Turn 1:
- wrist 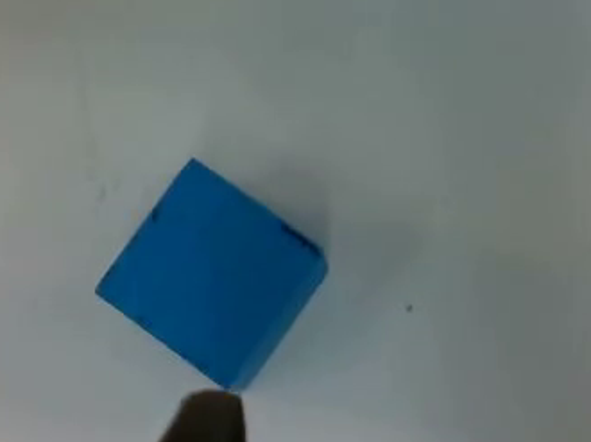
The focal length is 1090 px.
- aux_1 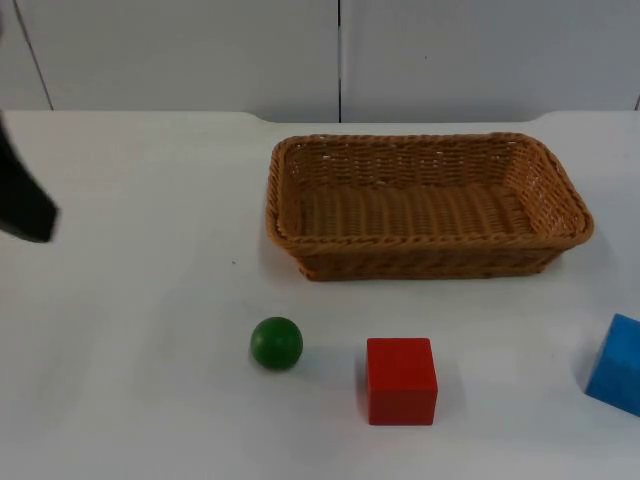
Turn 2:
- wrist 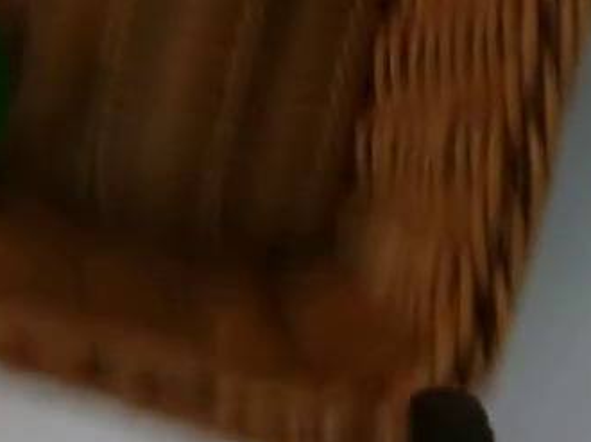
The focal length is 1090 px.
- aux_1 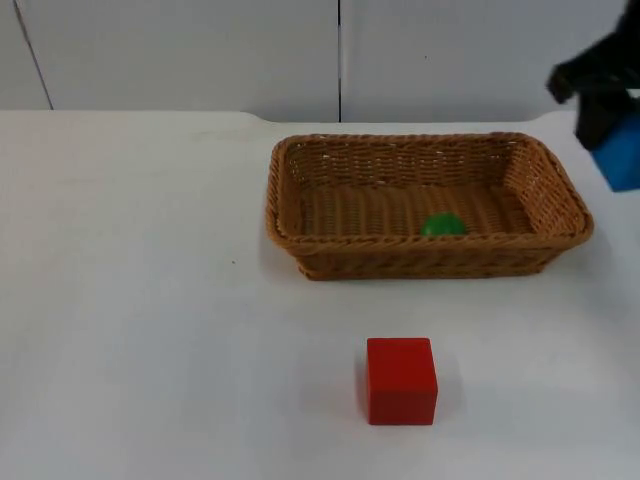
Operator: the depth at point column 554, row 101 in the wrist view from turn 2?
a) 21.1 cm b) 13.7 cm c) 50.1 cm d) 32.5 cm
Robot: a
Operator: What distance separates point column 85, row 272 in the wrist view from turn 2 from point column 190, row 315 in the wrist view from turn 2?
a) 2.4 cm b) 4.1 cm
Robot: a
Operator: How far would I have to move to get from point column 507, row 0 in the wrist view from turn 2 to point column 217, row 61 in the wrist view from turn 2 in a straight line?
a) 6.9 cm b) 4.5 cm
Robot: a
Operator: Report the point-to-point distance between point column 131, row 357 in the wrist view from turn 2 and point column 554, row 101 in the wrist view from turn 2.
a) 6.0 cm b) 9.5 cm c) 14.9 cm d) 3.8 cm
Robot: b
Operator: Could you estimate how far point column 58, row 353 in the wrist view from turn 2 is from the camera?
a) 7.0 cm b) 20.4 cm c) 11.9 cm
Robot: b
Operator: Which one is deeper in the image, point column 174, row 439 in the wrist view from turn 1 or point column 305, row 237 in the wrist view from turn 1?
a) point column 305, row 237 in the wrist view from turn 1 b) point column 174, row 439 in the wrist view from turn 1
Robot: a
